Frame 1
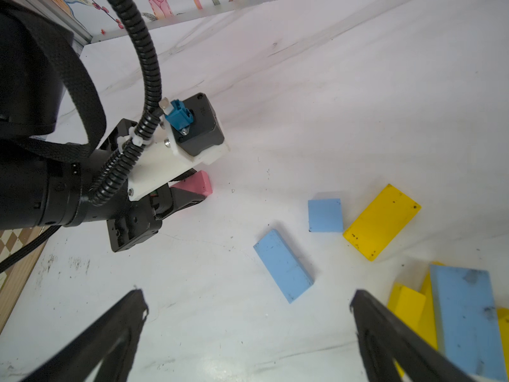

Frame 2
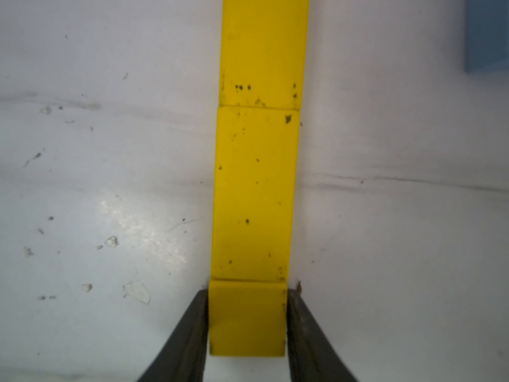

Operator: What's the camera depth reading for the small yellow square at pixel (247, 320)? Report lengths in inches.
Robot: 3.3 inches
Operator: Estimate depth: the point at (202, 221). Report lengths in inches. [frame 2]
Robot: 3.7 inches
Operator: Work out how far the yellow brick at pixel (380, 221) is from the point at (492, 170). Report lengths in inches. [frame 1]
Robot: 3.9 inches
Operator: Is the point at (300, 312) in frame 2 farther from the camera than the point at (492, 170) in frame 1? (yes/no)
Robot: no
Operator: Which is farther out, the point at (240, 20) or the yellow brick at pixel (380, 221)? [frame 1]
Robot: the point at (240, 20)
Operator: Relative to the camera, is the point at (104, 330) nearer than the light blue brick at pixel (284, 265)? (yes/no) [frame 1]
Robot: yes
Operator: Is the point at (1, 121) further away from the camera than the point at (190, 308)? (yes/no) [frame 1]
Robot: no
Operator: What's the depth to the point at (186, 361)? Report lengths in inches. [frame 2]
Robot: 2.5 inches
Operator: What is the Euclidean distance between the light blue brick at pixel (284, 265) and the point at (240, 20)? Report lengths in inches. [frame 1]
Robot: 13.7 inches
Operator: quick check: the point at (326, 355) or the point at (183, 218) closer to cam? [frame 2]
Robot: the point at (326, 355)
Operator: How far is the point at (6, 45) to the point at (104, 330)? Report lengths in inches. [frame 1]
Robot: 4.8 inches
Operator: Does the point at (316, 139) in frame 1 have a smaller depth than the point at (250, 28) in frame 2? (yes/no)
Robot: no
